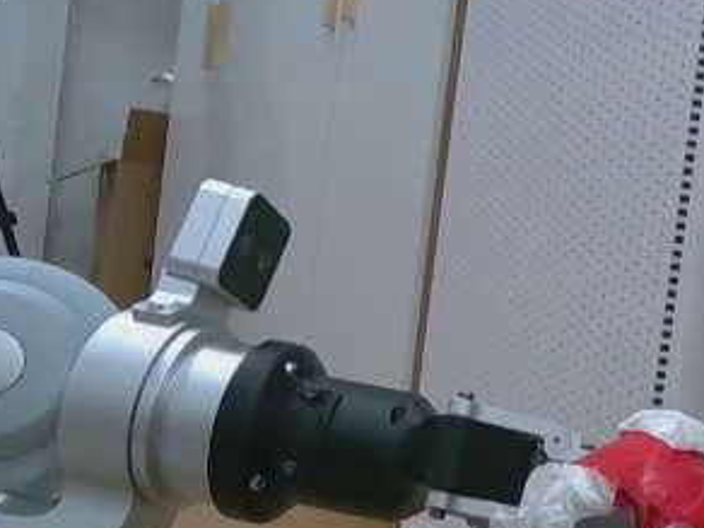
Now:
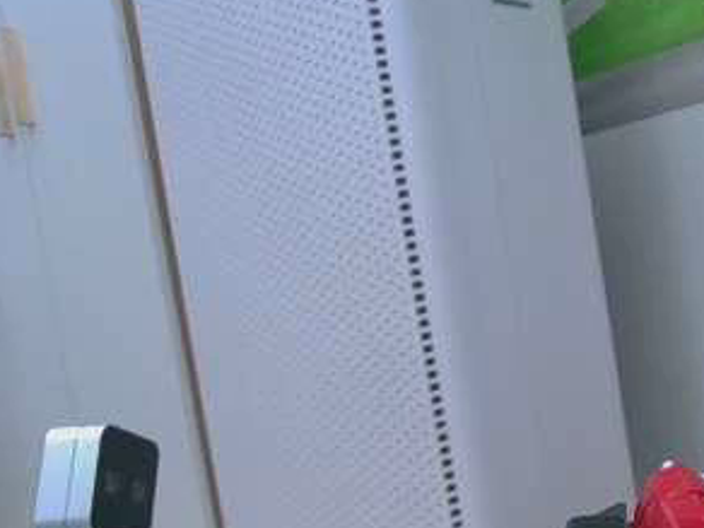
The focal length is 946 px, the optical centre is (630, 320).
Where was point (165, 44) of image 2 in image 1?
out of view
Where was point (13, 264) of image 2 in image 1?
[299, 143]
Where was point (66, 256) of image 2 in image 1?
[347, 148]
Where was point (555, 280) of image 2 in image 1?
out of view
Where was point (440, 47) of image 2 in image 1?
out of view
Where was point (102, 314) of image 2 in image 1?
[362, 210]
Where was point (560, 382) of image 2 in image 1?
out of view
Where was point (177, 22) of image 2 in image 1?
out of view
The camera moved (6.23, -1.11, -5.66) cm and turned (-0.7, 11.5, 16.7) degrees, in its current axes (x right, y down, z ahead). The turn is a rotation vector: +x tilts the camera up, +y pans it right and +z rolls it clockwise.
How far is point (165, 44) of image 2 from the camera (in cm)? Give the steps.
In image 1: out of view, so can't triangulate
Estimated depth ≈ 127.2 cm
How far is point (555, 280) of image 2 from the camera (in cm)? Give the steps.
In image 1: out of view, so can't triangulate
Estimated depth ≈ 114.6 cm
